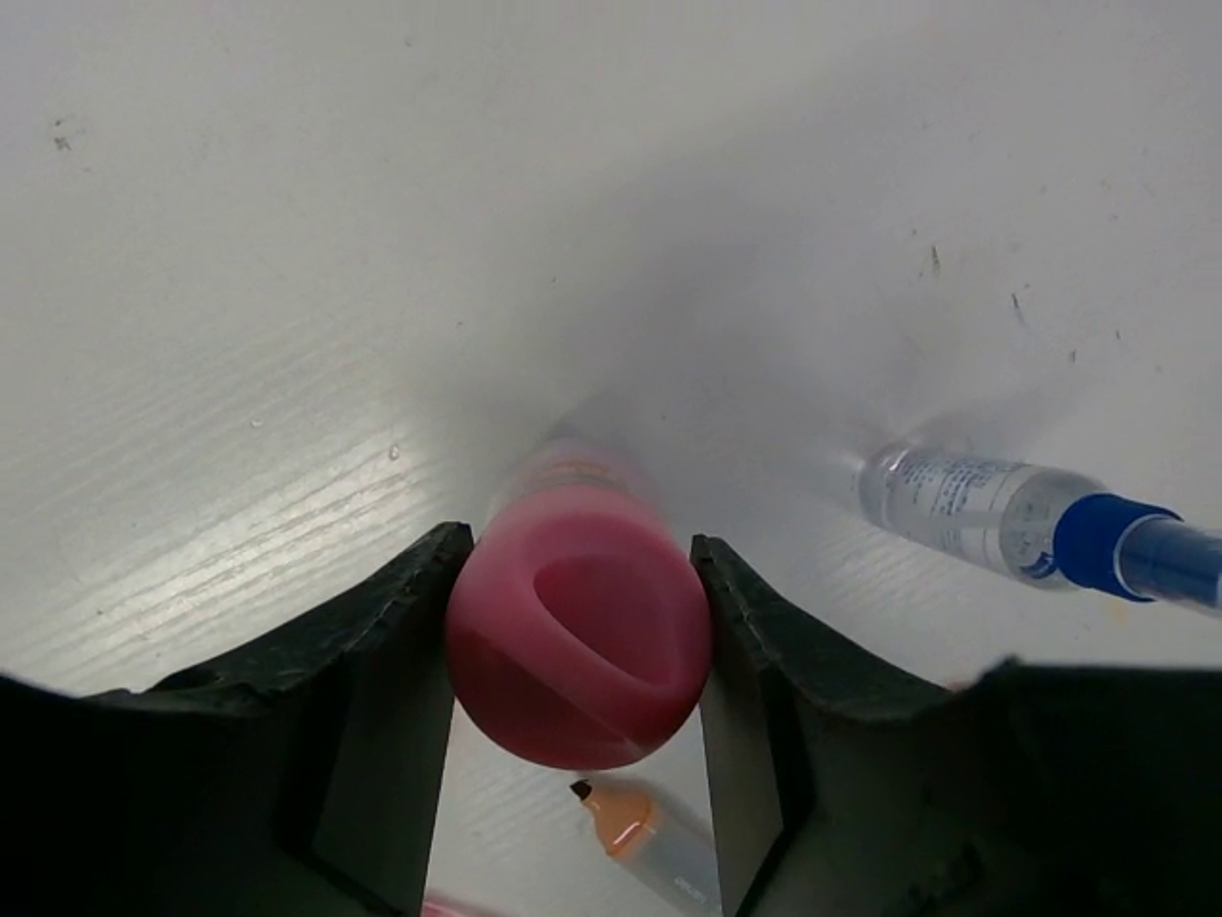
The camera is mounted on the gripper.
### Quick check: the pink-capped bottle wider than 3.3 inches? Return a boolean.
False

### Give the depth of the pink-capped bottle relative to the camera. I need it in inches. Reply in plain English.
The camera sees the pink-capped bottle at a depth of 4.5 inches.

